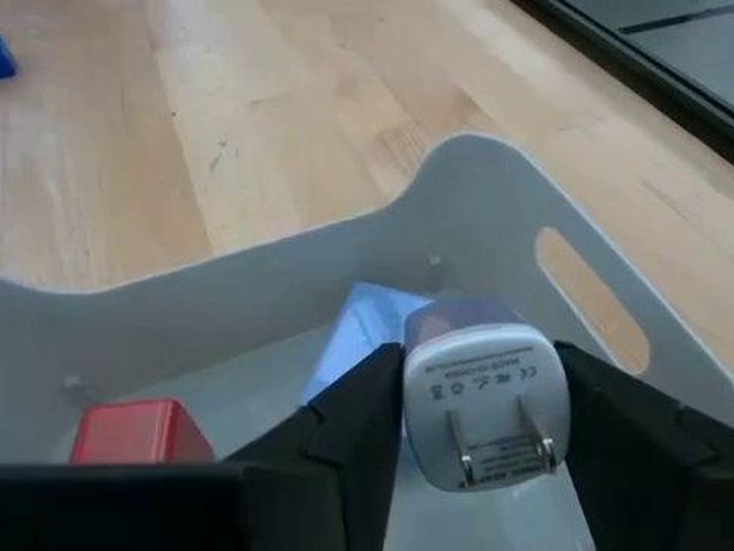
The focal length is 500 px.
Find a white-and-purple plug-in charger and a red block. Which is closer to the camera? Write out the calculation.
White-and-purple plug-in charger: at (488, 403), depth ≈ 8.7 cm
Red block: at (144, 430), depth ≈ 13.9 cm
Compare the depths: 8.7 < 13.9
Answer: white-and-purple plug-in charger
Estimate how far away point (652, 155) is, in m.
0.31
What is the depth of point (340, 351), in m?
0.17
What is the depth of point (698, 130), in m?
0.32
